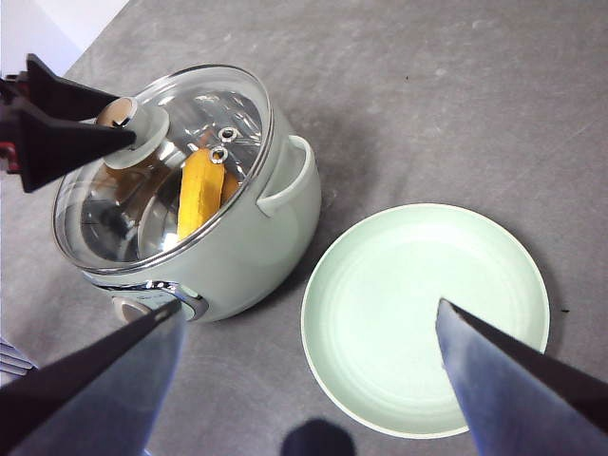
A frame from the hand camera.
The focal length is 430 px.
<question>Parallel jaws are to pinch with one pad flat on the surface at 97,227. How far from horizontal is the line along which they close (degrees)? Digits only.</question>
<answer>23</answer>
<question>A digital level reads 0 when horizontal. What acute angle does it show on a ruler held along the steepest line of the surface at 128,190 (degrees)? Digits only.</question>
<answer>76</answer>
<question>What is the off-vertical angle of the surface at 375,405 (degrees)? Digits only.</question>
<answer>59</answer>
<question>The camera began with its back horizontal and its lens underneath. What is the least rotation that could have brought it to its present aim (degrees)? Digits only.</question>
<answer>39</answer>
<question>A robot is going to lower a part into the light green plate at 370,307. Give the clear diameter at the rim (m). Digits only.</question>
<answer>0.188</answer>
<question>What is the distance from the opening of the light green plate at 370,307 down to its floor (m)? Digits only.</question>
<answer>0.021</answer>
